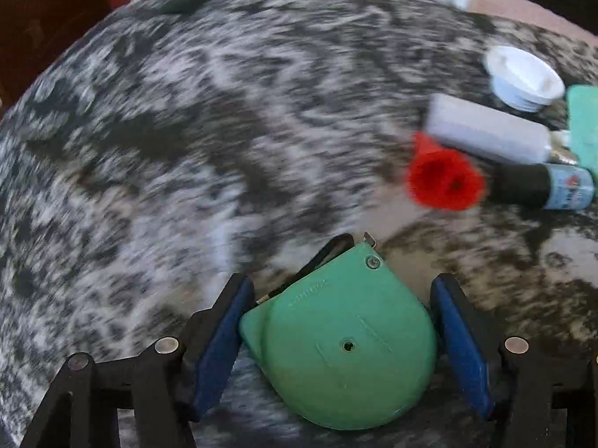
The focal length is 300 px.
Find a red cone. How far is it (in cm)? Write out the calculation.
Location: (443, 176)
Opposite edges: (441, 208), (452, 149)
Size in pixels = √((452 − 441)² + (208 − 149)²) = 60 px
Physical size ≈ 2.7 cm
Distance = focal length × physical size / size in pixels = 300 × 2.7 / 60 = 13.5 cm
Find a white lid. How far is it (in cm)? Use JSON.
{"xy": [523, 78], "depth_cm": 16.8}
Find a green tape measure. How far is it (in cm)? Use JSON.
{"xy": [345, 353], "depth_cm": 8.0}
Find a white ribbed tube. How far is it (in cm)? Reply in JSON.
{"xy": [487, 134], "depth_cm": 13.9}
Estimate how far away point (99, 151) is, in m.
0.15
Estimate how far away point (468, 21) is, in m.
0.24
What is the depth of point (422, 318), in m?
0.09
